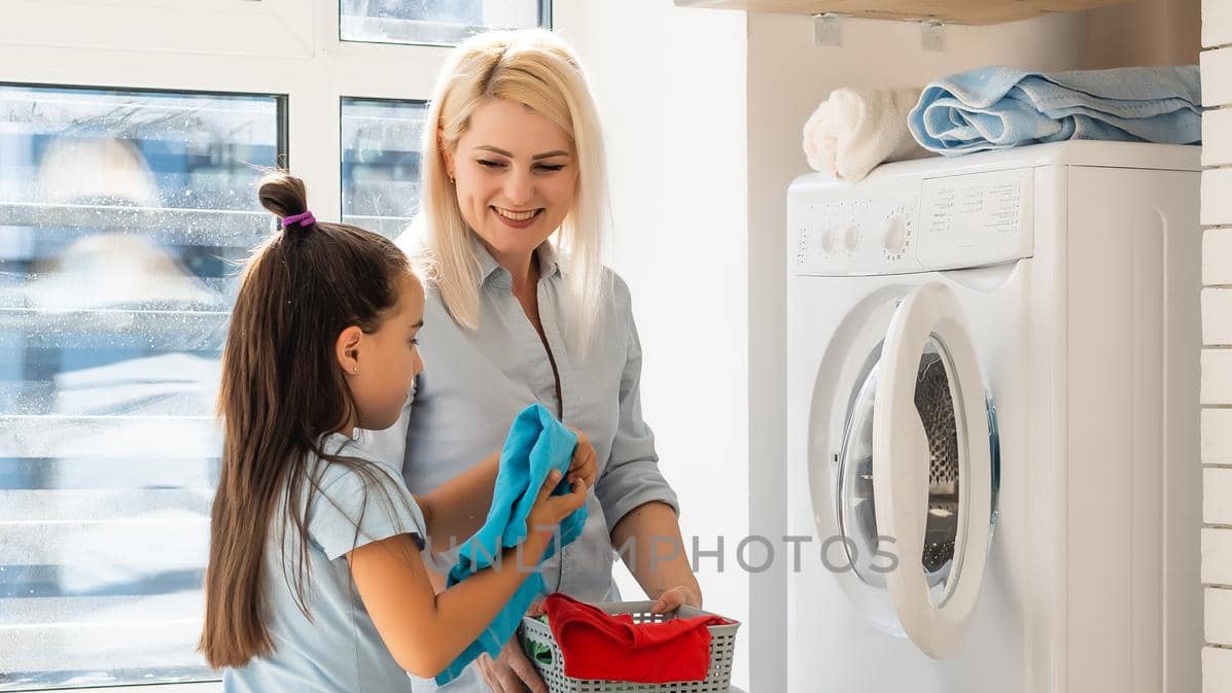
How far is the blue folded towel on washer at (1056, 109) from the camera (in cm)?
253.9
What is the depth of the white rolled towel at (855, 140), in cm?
271.5
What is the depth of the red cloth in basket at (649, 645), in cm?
221.3
